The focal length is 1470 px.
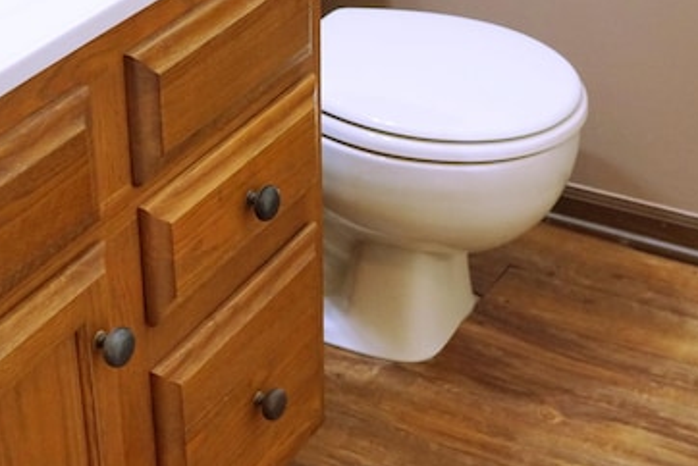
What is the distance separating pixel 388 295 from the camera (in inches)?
84.8

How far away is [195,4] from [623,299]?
1170mm

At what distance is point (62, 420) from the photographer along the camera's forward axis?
130 cm

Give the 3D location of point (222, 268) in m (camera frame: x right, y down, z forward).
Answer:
(-0.13, 0.04, 1.49)

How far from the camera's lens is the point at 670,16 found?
2.26 m

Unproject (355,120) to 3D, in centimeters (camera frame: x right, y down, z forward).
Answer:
(1, -15, 190)

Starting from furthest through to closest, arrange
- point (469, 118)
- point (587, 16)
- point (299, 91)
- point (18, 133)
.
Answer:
1. point (587, 16)
2. point (469, 118)
3. point (299, 91)
4. point (18, 133)

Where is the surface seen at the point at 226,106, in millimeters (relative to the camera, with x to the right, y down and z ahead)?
(-118, -122, 1419)

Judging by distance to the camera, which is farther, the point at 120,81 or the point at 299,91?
the point at 299,91

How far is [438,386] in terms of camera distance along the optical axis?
83.4 inches

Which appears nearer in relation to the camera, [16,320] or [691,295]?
[16,320]

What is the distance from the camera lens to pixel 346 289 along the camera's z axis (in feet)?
7.27

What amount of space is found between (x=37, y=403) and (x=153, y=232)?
0.19 meters

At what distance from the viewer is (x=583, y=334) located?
7.33 feet

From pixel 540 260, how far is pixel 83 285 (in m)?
1.27

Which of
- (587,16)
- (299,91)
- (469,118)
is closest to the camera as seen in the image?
(299,91)

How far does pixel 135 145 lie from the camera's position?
1295mm

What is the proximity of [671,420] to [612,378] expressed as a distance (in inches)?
4.6

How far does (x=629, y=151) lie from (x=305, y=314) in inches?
35.1

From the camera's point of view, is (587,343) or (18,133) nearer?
(18,133)

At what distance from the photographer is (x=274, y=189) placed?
1511mm

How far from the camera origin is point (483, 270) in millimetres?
2385

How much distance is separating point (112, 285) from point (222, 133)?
0.67 ft
